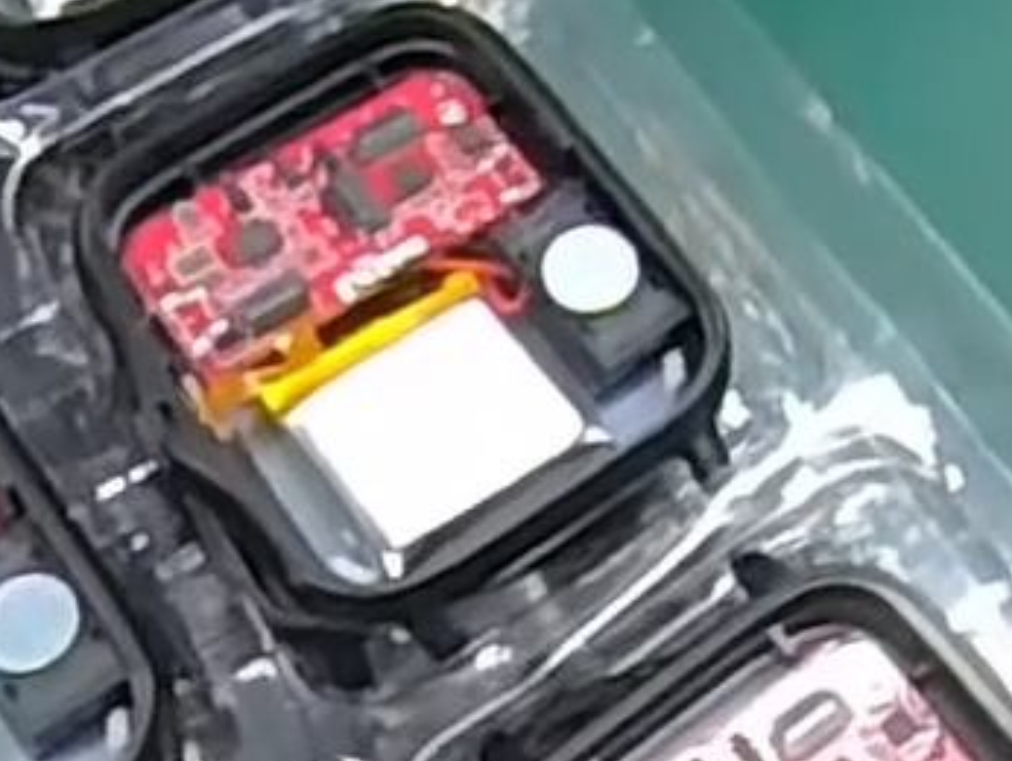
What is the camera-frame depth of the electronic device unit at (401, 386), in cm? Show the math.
Opposite edges: (238, 73), (560, 558)
Real size across the view ≈ 4.3 cm
Apparent size = √((560 - 238)² + (558 - 73)²) = 582 px
Focal length ≈ 2110 px
Depth = focal length · real size / apparent size = 2110 · 4.3 / 582 = 15.6 cm
